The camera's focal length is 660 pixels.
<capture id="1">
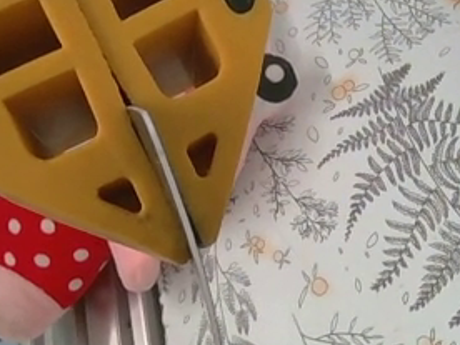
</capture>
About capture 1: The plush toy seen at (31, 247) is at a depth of 34.1 cm.
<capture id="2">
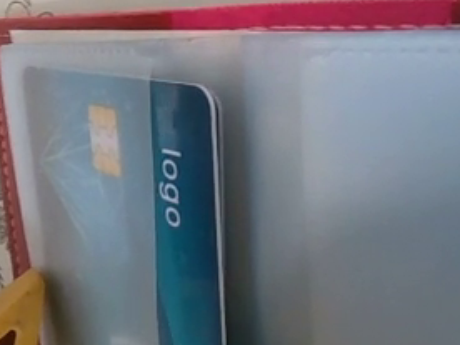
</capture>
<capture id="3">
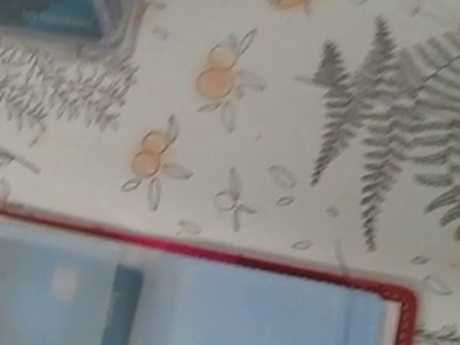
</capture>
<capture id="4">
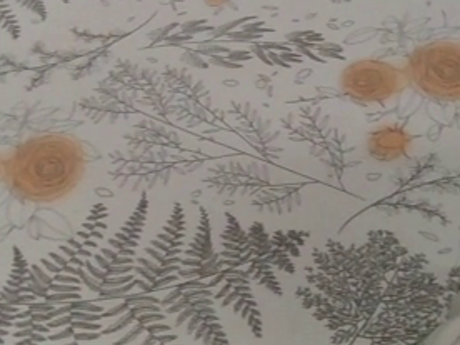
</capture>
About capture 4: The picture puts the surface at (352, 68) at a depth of 35.4 cm.
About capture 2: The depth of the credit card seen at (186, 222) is 10.3 cm.
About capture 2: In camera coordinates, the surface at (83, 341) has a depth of 13.5 cm.
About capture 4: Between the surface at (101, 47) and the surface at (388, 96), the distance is 16.3 cm.
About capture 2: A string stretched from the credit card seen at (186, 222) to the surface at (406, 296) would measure 3.5 cm.
